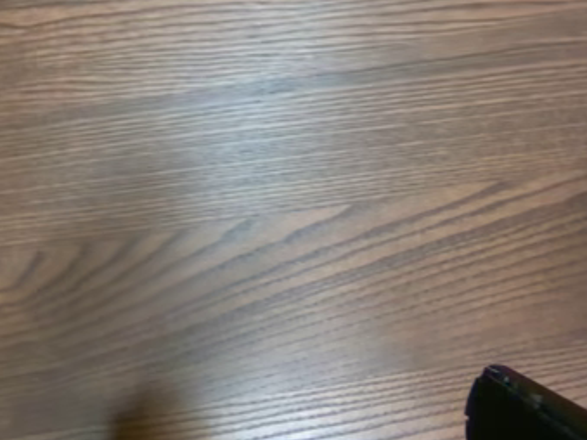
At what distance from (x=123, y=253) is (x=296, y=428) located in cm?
16.8

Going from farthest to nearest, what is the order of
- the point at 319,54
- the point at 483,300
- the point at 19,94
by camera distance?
1. the point at 483,300
2. the point at 319,54
3. the point at 19,94

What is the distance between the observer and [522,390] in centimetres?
9.0

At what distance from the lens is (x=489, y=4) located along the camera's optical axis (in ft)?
1.329

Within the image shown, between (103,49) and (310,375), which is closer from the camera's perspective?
(103,49)

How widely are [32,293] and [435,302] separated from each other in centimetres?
27.5

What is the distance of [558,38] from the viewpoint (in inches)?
16.41

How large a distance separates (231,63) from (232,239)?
11.9 centimetres

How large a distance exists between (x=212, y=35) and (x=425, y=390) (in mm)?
284

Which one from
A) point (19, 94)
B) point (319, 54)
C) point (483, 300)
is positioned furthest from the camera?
point (483, 300)

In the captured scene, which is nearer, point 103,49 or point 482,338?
point 103,49

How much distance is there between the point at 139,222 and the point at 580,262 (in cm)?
31.0

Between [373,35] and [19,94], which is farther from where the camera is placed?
[373,35]

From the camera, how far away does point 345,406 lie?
1.324 ft

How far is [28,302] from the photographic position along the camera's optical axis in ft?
1.165

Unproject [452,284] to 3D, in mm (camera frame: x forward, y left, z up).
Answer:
(413, -108, -44)

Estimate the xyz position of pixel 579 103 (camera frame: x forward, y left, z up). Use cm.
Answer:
(42.3, -19.7, 8.3)

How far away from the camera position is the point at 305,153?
15.19 inches

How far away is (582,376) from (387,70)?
257 mm

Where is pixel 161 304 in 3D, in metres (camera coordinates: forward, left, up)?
(0.373, 0.089, -0.056)

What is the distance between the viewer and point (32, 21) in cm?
34.3

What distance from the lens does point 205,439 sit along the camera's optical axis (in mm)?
385

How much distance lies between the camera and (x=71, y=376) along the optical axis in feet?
1.195
